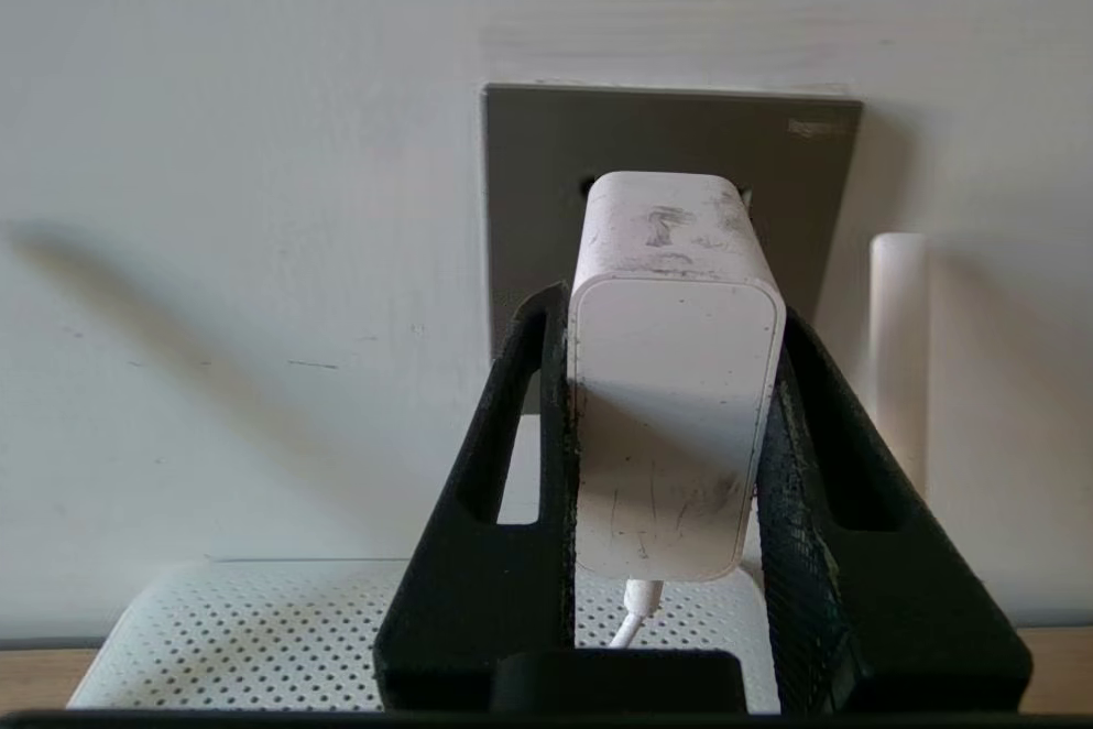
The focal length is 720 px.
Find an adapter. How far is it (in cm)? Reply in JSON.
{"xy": [673, 376], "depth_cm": 10.1}
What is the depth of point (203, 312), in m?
0.193
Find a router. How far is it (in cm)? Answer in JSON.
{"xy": [252, 642], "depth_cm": 22.1}
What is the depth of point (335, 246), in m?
0.184
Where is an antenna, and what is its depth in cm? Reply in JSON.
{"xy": [897, 355], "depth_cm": 19.2}
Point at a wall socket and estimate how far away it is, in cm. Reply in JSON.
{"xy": [550, 155], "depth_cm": 16.6}
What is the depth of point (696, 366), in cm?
10.0
